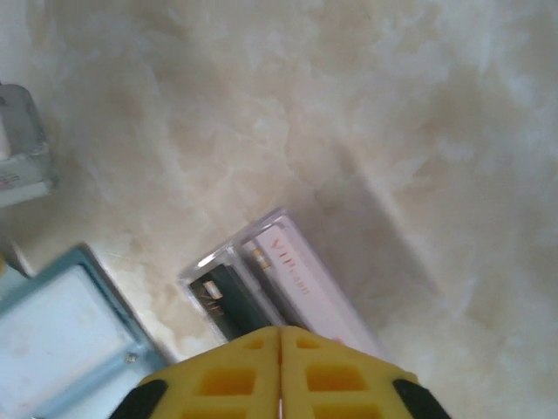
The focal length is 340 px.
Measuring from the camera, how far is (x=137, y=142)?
21.8 cm

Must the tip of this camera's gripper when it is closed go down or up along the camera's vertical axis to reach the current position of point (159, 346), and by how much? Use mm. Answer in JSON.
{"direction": "down", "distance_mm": 51}

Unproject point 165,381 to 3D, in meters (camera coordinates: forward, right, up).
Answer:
(0.064, -0.021, -0.031)

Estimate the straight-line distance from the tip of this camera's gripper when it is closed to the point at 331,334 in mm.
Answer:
81

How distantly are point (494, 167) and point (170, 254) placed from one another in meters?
0.214

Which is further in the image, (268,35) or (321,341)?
(268,35)

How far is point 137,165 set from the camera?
218 millimetres

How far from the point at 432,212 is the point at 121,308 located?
0.680 feet

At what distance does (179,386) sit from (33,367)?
21.2 centimetres

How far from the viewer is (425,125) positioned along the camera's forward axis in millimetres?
216

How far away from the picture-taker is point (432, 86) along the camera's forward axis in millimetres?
216

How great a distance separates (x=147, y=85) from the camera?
8.54 inches

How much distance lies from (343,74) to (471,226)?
12.6 centimetres

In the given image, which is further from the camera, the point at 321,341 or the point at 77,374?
the point at 77,374

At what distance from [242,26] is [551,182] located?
0.721 feet

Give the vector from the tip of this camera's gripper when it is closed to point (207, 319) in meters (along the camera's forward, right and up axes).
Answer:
(0.122, -0.045, -0.032)

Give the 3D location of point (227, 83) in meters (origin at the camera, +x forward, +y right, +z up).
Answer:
(0.217, -0.033, 0.082)

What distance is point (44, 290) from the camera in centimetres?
21.3

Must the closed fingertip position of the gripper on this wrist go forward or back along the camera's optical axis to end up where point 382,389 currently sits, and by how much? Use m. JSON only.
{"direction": "back", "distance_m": 0.033}

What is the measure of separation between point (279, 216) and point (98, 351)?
15.1cm

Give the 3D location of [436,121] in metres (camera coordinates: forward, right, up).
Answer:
(0.216, 0.100, 0.058)

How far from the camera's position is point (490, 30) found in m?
0.215

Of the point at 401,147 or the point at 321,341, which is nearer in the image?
the point at 321,341

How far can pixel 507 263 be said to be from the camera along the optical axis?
218mm

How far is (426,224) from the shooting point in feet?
0.713
